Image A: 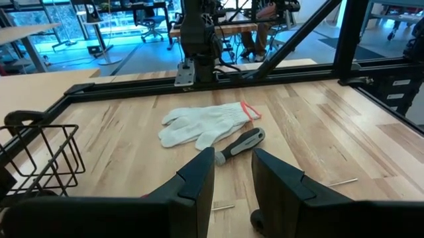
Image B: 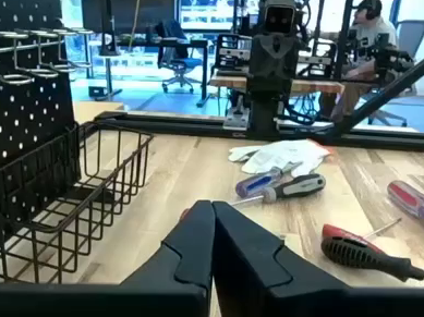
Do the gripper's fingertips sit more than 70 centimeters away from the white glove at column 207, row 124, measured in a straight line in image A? no
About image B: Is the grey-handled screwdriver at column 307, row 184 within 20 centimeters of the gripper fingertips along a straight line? no
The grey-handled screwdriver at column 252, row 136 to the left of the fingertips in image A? no
